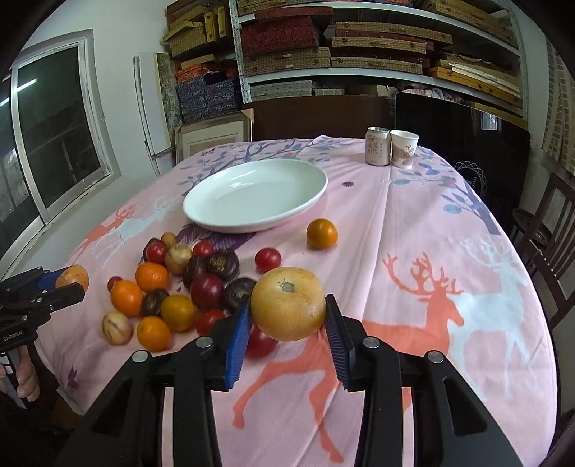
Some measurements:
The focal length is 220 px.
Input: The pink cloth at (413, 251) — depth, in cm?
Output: 24.8 centimetres
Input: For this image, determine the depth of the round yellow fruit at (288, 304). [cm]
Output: 10.4 centimetres
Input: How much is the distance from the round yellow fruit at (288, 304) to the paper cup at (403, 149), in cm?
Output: 48.9 centimetres
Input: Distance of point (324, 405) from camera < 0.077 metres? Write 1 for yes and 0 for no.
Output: 0
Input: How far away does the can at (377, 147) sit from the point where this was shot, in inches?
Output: 18.0 inches
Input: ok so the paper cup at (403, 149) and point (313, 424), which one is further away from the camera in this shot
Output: the paper cup at (403, 149)
